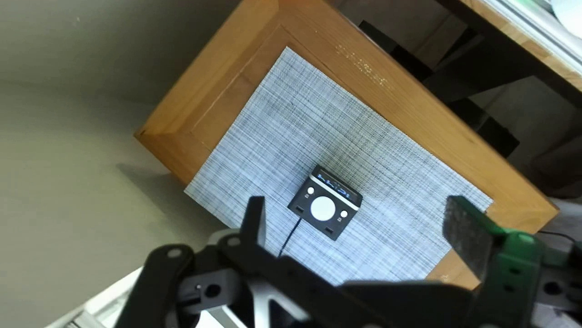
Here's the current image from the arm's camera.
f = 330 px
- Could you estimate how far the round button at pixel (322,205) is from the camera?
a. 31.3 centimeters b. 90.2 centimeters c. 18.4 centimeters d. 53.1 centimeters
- d. 53.1 centimeters
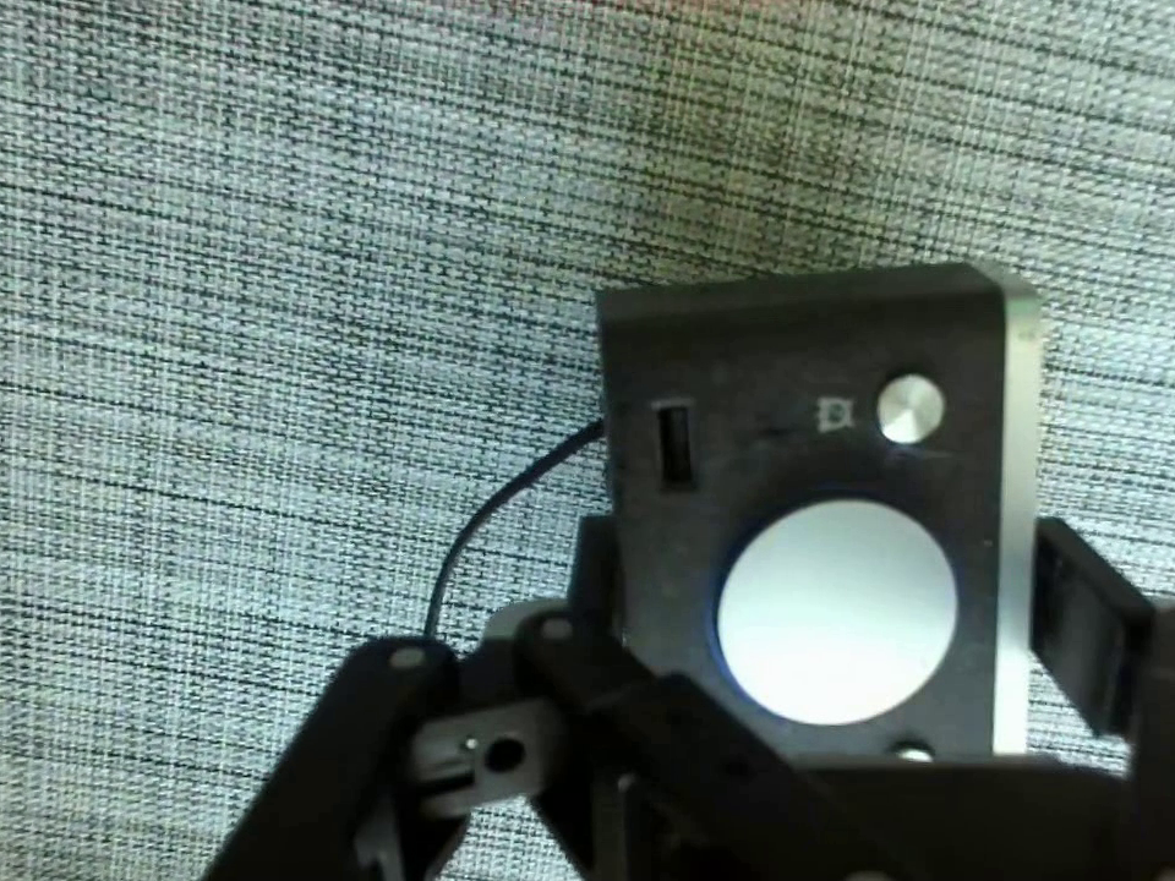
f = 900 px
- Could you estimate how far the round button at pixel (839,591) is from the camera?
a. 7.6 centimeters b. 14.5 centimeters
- b. 14.5 centimeters
